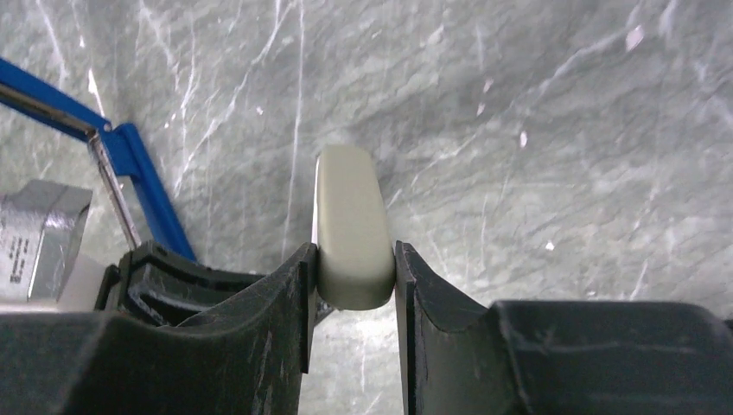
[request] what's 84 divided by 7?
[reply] it's 12
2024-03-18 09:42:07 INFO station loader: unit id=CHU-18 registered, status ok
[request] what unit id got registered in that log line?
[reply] the unit id registered was CHU-18.
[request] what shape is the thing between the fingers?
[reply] a long bar with rounded edges
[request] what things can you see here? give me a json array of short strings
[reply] ["black gripper fingers", "pale grey-beige bar-shaped object", "blue angled object with a metal strip", "silver and black object", "grey marbled surface"]
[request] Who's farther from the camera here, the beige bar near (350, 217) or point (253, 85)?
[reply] point (253, 85)
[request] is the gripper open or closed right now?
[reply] closed around an object
